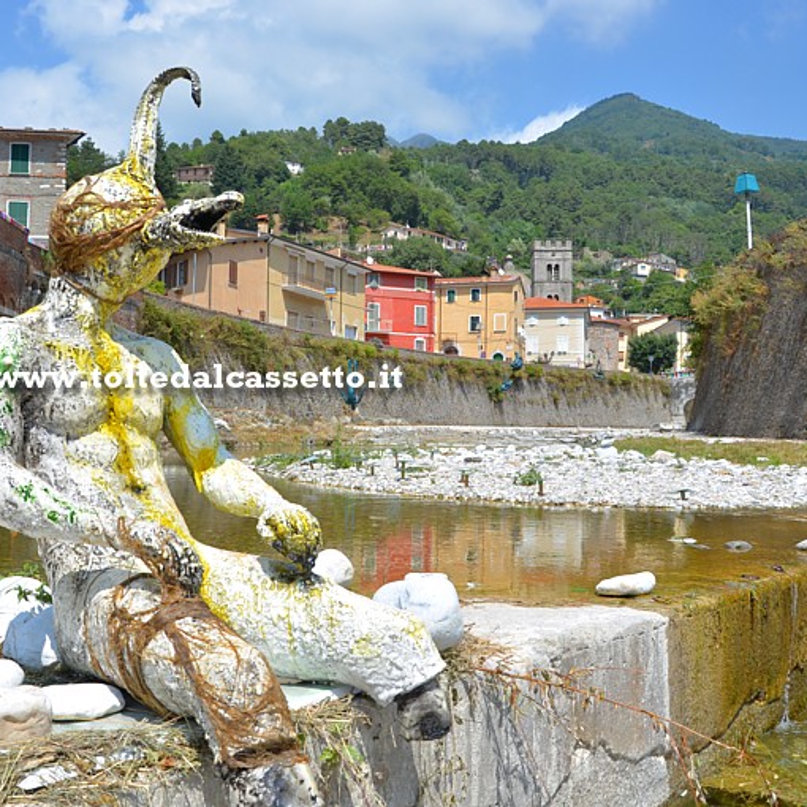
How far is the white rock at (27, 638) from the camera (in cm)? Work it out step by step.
Edge pixels: (30, 610), (30, 671)
Real size ≈ 20.6 cm
Apparent size = 671 - 610 = 61 px
Focal length ≈ 920 px
Distance = focal length * real size / apparent size = 920 * 20.6 / 61 = 310.7 cm
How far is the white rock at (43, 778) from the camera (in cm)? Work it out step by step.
Edge pixels: (18, 787), (73, 768)
Real size ≈ 12.9 cm
Apparent size = sqrt((73 - 18)^2 + (787 - 768)^2) = 58 px
Distance = focal length * real size / apparent size = 920 * 12.9 / 58 = 204.6 cm
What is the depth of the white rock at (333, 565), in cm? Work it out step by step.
Edge pixels: (315, 558), (354, 574)
Real size ≈ 19.7 cm
Apparent size = sqrt((354 - 315)^2 + (574 - 558)^2) = 42 px
Distance = focal length * real size / apparent size = 920 * 19.7 / 42 = 431.5 cm
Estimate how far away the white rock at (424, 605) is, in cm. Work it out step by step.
Edge pixels: (382, 585), (458, 643)
Real size ≈ 32.0 cm
Apparent size = sqrt((458 - 382)^2 + (643 - 585)^2) = 96 px
Distance = focal length * real size / apparent size = 920 * 32.0 / 96 = 306.7 cm
